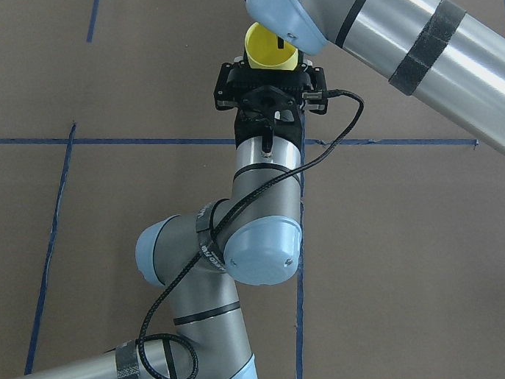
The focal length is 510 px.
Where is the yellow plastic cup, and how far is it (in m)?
(262, 49), 0.636 m
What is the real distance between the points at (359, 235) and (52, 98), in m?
0.60
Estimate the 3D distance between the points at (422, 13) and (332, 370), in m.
0.55
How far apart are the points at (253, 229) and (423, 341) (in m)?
0.41
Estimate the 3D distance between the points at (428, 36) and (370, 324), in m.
0.51
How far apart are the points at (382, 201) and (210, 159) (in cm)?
30.3
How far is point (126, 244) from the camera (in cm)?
82.5
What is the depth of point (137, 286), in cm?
80.1
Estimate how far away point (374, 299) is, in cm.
80.1
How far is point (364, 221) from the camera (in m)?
0.85
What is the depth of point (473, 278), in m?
0.82
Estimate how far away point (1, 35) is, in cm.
97.3
